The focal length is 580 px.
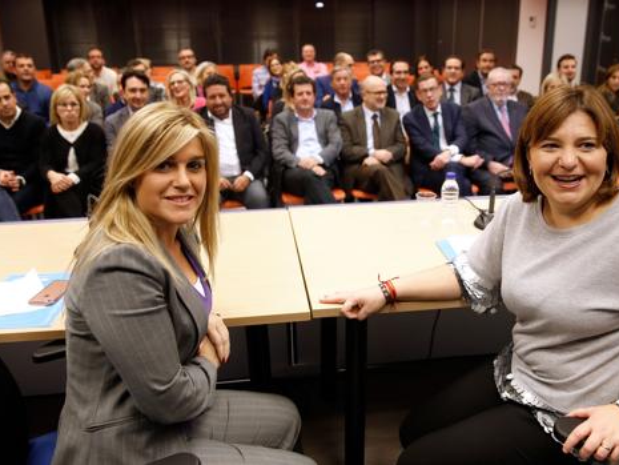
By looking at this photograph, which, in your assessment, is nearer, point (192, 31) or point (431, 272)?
point (431, 272)

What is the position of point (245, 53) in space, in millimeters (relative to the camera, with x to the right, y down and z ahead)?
(-1308, -3659, 12016)

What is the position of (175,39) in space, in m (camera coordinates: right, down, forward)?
(-2.72, -3.90, 11.88)

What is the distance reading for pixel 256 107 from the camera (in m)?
7.09

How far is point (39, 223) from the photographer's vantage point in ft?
8.40

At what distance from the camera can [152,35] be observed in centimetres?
1185

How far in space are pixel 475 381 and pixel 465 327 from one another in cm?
108

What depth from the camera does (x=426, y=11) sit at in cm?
1173

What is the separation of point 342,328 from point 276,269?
2.67 ft

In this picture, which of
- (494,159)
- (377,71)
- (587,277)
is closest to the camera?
(587,277)

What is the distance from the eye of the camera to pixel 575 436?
1.20m

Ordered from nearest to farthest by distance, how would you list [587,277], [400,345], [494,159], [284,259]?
[587,277] → [284,259] → [400,345] → [494,159]

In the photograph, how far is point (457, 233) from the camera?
7.46 ft

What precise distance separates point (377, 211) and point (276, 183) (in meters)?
1.80

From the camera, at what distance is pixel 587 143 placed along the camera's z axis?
1.37m

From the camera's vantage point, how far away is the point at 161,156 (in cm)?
138

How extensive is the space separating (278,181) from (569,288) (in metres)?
3.01

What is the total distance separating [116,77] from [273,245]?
6355 mm

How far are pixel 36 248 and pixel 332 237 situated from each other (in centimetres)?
114

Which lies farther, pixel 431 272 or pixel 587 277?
pixel 431 272

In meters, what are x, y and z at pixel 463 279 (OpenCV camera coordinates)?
(0.45, 0.14, 1.69)

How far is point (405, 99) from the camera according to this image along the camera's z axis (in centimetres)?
568

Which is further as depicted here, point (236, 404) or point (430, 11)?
point (430, 11)
